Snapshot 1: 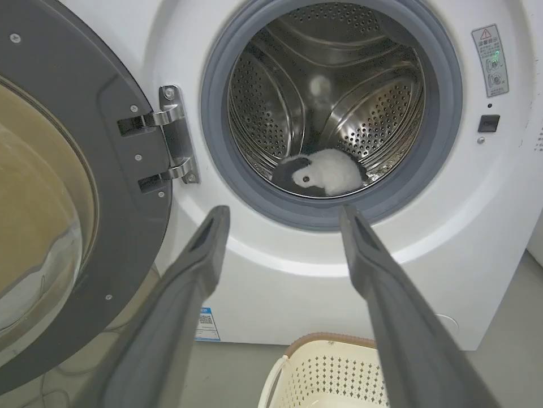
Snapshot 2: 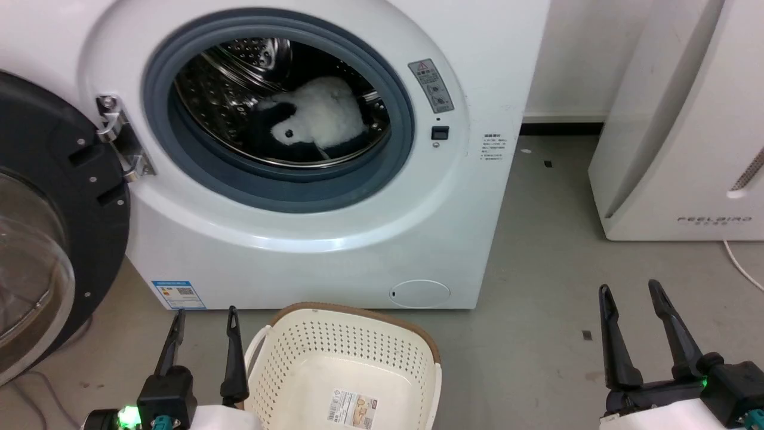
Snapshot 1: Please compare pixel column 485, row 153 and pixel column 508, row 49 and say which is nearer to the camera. pixel column 508, row 49
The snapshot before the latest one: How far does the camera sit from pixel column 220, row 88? around 0.359 meters
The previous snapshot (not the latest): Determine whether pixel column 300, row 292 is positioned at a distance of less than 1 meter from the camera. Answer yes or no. yes
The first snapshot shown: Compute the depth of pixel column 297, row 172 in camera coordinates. around 0.502 meters
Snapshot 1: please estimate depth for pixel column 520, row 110 around 0.305 meters
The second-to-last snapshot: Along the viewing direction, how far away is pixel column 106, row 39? around 0.331 meters
